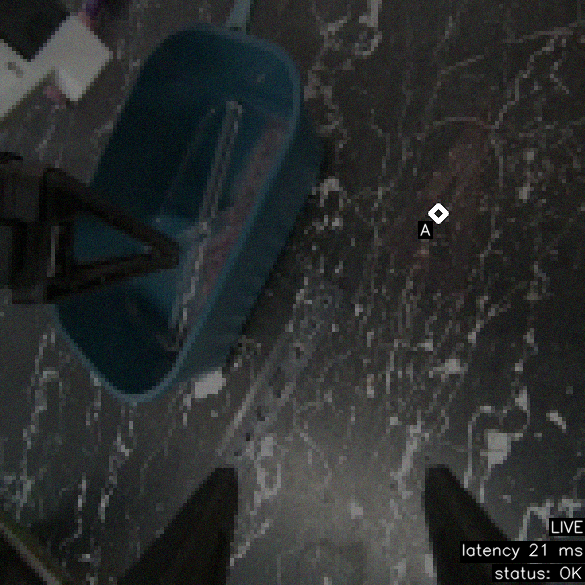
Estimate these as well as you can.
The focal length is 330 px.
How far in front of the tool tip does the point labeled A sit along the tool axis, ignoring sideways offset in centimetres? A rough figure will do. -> 16 cm
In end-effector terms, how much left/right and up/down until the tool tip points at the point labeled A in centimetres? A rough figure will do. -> right: 7 cm, up: 3 cm
